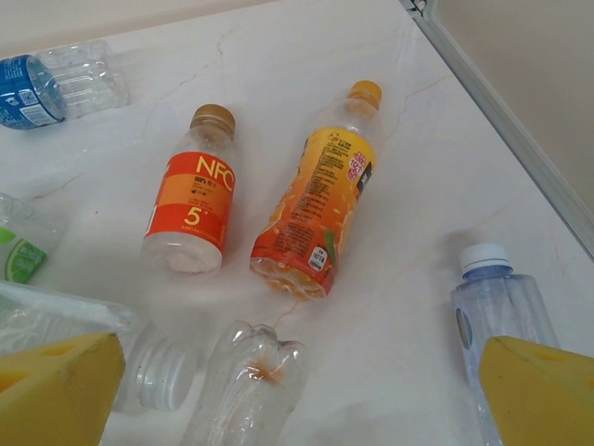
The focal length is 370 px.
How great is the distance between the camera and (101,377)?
0.283 feet

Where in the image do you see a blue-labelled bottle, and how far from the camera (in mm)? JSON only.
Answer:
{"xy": [37, 88], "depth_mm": 343}

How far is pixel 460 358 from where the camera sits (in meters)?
0.263

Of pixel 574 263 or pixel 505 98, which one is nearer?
pixel 574 263

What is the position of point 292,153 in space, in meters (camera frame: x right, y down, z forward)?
(-0.002, -0.068, 0.358)

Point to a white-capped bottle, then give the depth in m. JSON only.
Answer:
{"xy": [497, 307], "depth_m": 0.234}

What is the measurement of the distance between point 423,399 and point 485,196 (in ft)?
0.605

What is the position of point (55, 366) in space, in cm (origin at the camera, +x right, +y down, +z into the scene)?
(-4.8, 2.9, 7.2)

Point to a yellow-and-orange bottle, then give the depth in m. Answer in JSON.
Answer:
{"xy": [320, 200], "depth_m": 0.262}

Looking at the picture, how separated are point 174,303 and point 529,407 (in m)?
0.260

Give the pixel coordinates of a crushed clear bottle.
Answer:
(246, 381)

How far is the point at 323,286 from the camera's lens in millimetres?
247

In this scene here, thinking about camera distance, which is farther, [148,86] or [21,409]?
[148,86]

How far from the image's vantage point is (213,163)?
0.946ft

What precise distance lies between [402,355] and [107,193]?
0.295m

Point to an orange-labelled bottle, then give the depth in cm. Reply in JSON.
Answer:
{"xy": [190, 200], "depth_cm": 26.4}

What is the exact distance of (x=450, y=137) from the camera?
361mm

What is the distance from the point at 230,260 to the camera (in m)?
0.306

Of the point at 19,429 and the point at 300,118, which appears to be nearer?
the point at 19,429

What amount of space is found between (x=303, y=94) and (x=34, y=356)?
367mm

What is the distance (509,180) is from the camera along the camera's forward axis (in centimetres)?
33.5

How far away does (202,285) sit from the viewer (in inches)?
11.64
